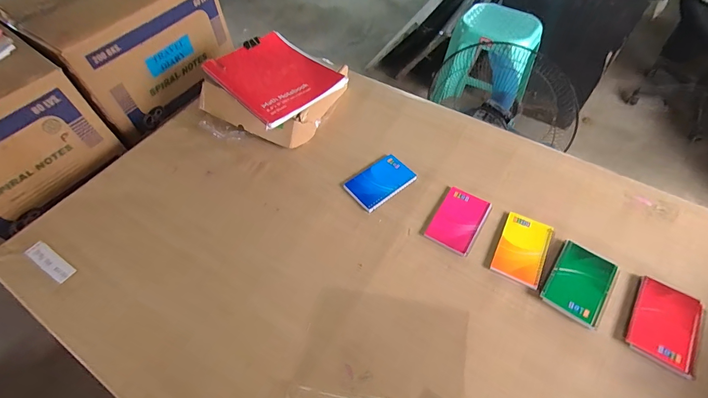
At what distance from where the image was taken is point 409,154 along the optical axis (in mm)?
792

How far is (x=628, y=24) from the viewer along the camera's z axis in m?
1.703

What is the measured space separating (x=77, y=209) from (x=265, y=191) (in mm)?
381

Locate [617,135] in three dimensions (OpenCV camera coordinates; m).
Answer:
(1.591, -0.384, 2.135)

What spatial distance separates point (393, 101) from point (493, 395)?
665 millimetres

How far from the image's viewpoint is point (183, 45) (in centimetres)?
102.4

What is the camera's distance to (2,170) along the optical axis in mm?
735

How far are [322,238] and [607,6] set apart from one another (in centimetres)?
192.1

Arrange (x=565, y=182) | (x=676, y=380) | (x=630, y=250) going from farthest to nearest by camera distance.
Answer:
(x=565, y=182)
(x=630, y=250)
(x=676, y=380)

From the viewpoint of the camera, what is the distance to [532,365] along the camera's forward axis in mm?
545

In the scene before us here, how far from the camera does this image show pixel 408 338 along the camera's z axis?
0.563m

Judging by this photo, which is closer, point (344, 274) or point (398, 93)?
point (344, 274)

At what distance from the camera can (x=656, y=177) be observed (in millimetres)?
1986

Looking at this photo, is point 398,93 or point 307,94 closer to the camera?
point 307,94

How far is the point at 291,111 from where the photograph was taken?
774 millimetres

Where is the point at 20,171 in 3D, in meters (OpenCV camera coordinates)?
(-0.719, -0.060, 0.763)

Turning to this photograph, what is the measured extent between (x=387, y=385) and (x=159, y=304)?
0.404 metres

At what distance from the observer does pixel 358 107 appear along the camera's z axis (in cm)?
89.6

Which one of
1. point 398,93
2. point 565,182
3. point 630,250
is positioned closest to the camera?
point 630,250

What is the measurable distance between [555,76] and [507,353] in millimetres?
1989

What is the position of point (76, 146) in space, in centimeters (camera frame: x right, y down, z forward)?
(-66.6, -12.7, 85.1)

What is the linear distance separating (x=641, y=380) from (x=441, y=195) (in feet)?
1.391

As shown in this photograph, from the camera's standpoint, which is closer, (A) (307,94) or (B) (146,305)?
(B) (146,305)
